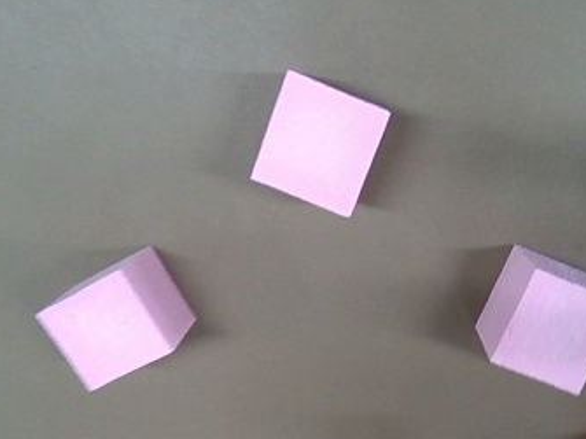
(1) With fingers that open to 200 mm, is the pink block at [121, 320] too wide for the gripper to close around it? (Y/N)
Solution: N.
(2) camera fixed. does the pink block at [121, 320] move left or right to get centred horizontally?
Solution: right
